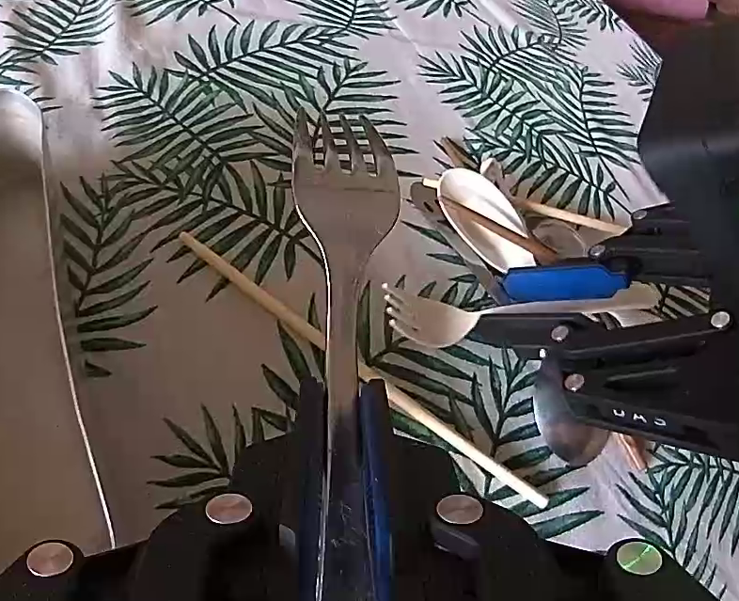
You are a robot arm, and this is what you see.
range to point (470, 232) (inches): 11
range to point (736, 398) (inches): 6
range to point (613, 1) (inches): 34
range to point (37, 167) (inches): 9
range to point (461, 158) (inches): 13
range to point (661, 438) (inches): 6
